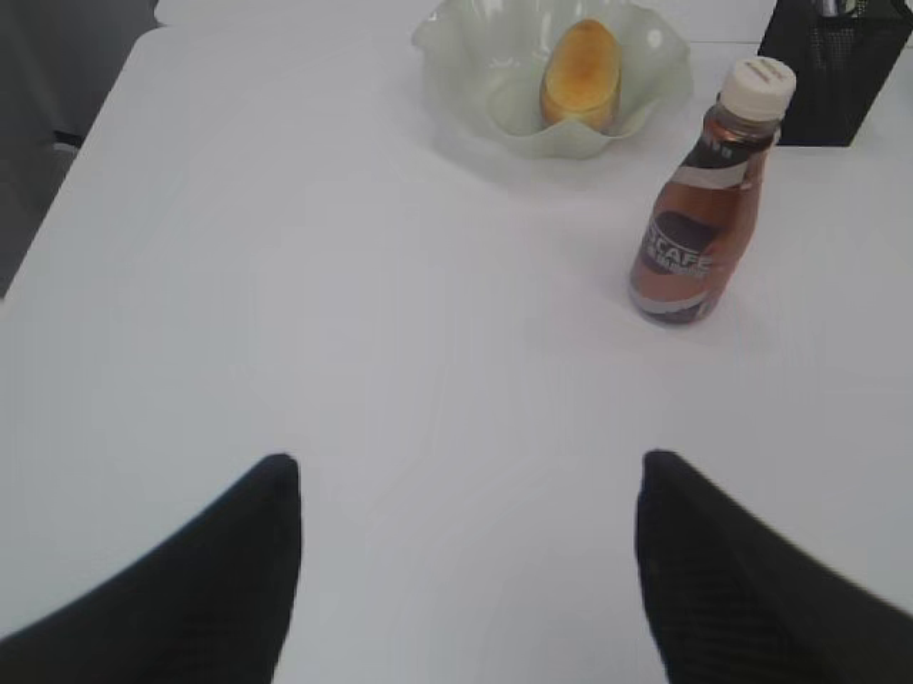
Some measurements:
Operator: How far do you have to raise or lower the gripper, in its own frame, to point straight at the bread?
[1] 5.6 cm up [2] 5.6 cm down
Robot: 1
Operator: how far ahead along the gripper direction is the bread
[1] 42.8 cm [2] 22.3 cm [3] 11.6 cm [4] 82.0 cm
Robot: 1
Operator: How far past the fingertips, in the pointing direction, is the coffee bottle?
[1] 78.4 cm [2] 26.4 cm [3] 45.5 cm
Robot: 2
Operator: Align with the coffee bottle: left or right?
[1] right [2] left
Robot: 1
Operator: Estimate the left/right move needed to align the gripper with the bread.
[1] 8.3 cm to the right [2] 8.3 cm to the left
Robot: 1
